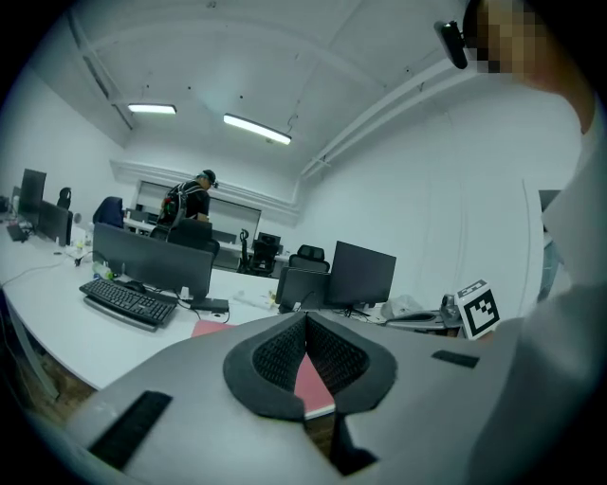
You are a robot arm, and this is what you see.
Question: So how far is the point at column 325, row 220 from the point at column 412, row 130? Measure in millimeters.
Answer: 1937 mm

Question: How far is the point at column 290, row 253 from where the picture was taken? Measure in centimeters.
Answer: 387 cm

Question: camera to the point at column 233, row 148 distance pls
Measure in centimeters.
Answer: 287 cm

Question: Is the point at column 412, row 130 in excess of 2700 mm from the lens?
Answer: no

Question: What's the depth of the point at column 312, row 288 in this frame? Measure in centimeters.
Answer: 84 cm

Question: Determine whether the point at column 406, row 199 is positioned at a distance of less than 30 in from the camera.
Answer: no

